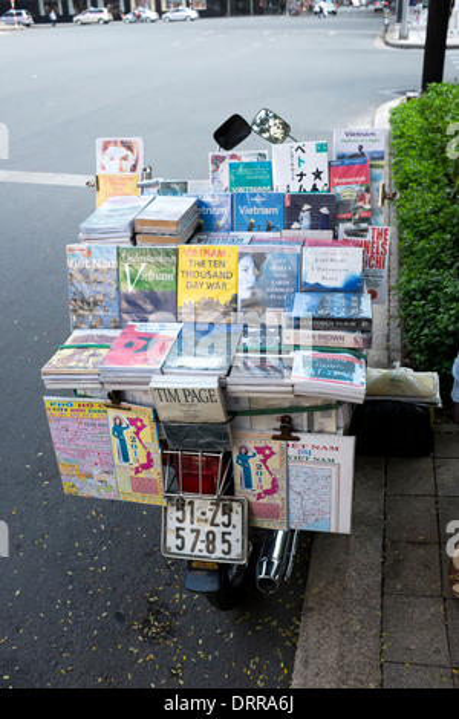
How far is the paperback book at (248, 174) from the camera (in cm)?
369.3
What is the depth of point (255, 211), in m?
3.387
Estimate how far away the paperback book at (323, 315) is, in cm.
265.0
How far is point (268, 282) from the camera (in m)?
2.883
